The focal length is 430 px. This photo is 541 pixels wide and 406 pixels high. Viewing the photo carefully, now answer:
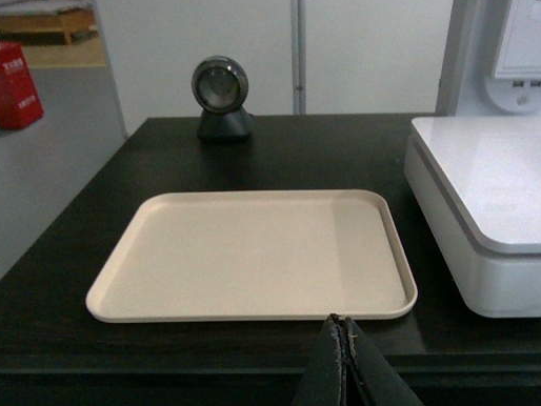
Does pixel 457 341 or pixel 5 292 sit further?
pixel 5 292

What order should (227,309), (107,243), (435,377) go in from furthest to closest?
(107,243), (227,309), (435,377)

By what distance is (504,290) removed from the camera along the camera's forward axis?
321 mm

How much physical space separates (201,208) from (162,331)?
0.681ft

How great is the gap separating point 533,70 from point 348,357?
0.607 m

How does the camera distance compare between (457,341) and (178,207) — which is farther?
(178,207)

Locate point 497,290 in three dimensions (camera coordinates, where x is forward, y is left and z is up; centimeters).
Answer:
(32.2, -18.1, -7.0)

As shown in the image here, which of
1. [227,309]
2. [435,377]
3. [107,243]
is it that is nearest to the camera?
[435,377]

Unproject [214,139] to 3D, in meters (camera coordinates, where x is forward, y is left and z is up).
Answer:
(0.731, 0.094, 0.107)

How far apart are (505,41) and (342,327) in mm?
571

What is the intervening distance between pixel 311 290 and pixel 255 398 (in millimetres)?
109

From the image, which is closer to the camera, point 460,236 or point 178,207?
point 460,236

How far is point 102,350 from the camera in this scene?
361 millimetres

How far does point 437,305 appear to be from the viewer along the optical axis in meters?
0.373

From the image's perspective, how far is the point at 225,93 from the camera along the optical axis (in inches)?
28.20

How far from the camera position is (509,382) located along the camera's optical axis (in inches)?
13.15

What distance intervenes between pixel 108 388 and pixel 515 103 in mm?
620

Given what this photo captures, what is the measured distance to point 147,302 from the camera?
405 millimetres

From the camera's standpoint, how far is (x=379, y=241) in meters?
0.461

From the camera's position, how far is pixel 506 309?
0.327m

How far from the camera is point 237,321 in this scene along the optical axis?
37.9 centimetres

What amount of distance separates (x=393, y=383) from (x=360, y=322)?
0.305 meters

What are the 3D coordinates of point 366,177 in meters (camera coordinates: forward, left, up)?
(0.599, -0.137, 0.037)
